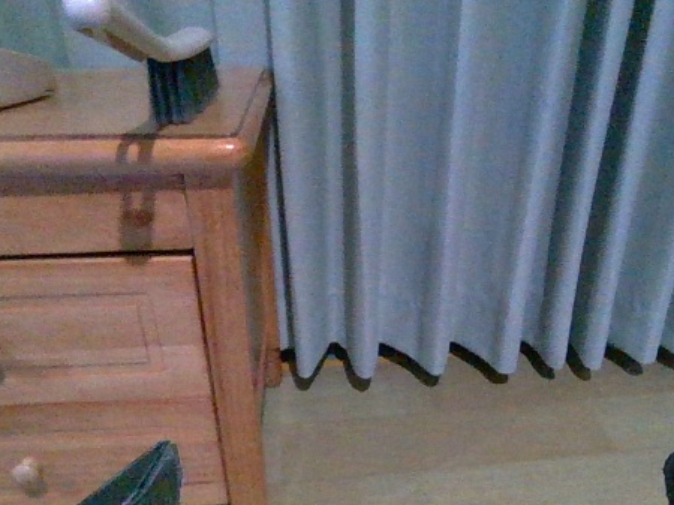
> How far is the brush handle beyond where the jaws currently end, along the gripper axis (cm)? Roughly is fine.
35 centimeters
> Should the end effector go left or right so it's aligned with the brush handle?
left
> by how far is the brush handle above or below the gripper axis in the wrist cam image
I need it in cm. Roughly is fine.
up 6 centimeters
